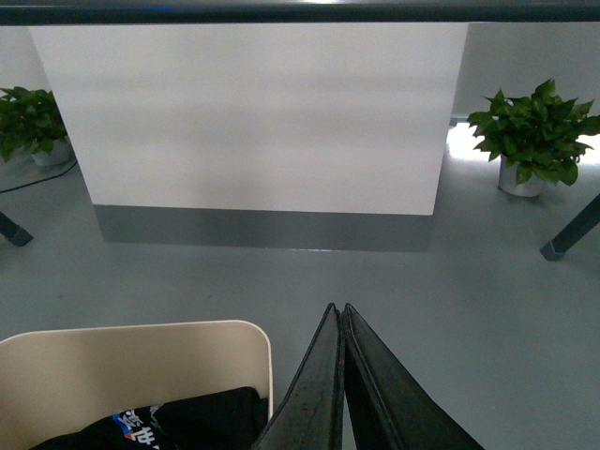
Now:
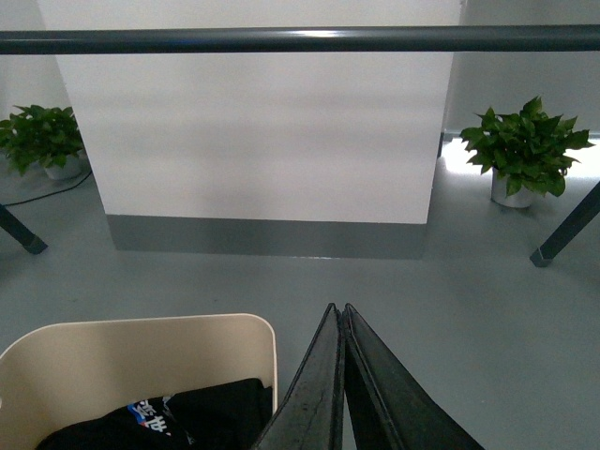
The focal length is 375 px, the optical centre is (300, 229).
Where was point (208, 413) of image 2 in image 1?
[199, 426]
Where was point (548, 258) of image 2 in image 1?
[561, 251]
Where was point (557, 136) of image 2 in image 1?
[570, 121]
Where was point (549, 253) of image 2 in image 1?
[562, 246]
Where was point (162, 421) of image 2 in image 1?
[150, 432]
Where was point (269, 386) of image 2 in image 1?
[264, 397]
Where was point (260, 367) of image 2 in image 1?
[254, 375]
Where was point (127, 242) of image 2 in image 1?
[117, 233]
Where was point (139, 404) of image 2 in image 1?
[124, 414]
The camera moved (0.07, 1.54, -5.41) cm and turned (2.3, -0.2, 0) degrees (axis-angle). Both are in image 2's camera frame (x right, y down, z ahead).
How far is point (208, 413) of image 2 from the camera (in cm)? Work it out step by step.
Match in image 1: (199, 426)
Lens distortion: small
Without the rotation = (199, 426) rotated by (-2.3, 0.2, 0) degrees = (198, 445)
Disparity in y = 445 - 413 = 32 px
Pixels from centre = 445 - 229 = 216 px
Depth = (focal length × move down - pixels from centre × move ahead) / disparity = (375 × 1.54 - 216 × (-5.41)) / 32 = (577.5 - (-1168.56)) / 32 = 1746.06 / 32 = 54.6 cm
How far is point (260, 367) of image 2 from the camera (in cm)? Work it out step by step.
Match in image 1: (254, 375)
Lens distortion: small
Without the rotation = (254, 375) rotated by (-2.3, 0.2, 0) degrees = (255, 393)
Disparity in y = 393 - 367 = 26 px
Pixels from centre = 393 - 229 = 164 px
Depth = (focal length × move down - pixels from centre × move ahead) / disparity = (375 × 1.54 - 164 × (-5.41)) / 26 = (577.5 - (-887.24)) / 26 = 1464.74 / 26 = 56.3 cm
